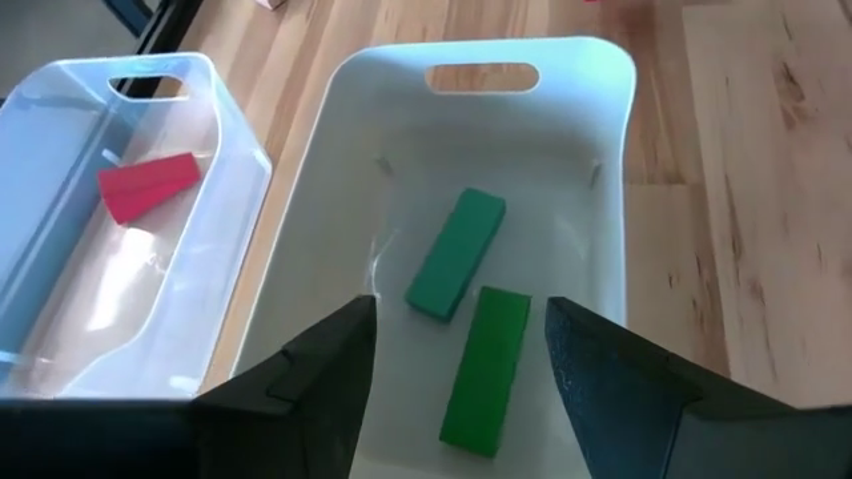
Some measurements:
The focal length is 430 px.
Is the red block @ (137, 185)'s pixel column index in the image higher than the green block @ (471, 427)'s?
Answer: no
Is a leftward move in the image the correct choice for getting from the red block @ (137, 185) to the green block @ (471, 427)?
Answer: no
If this photo were flipped upside down, would the green block @ (471, 427) appear above the red block @ (137, 185)?
Answer: yes
